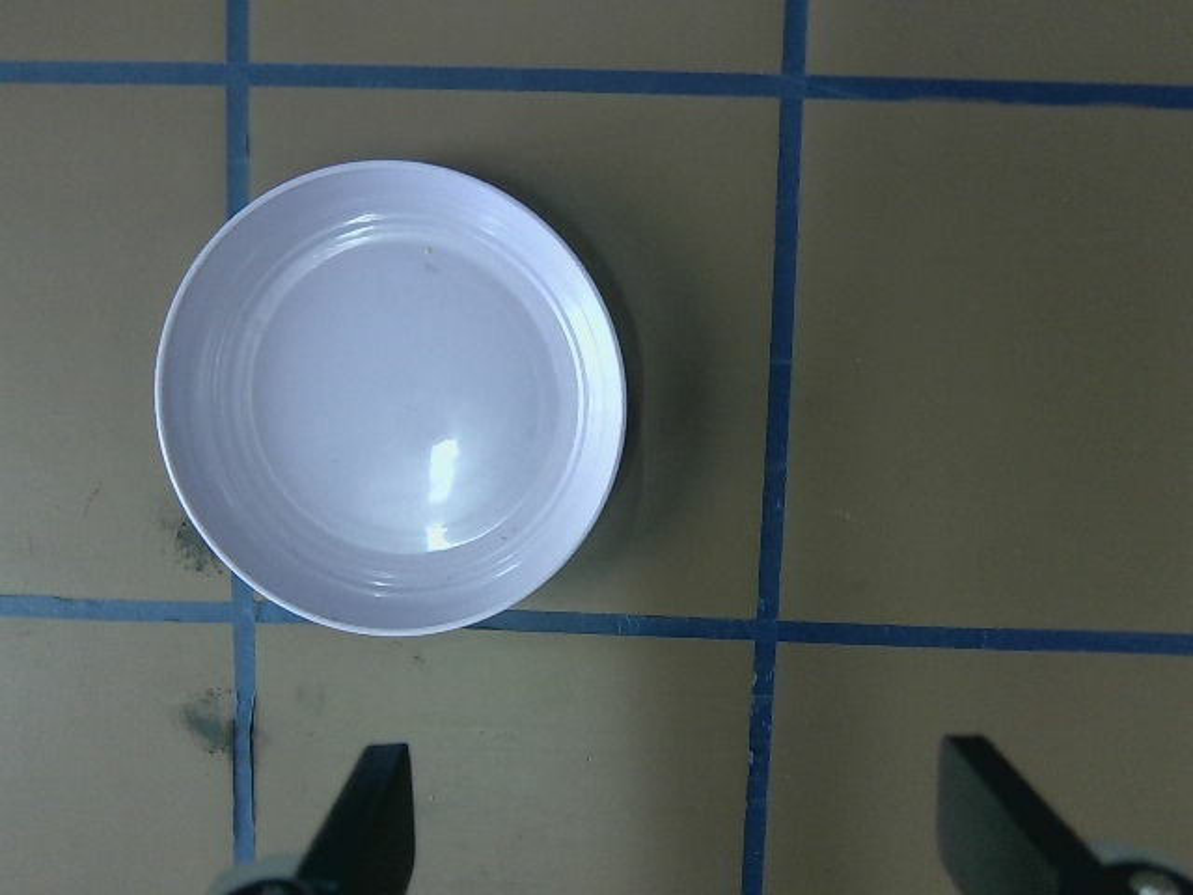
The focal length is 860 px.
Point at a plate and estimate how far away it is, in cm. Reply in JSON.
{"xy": [392, 390], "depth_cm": 38.6}
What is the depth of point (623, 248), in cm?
38.0
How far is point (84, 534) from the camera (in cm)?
39.9
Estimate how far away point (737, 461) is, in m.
0.387
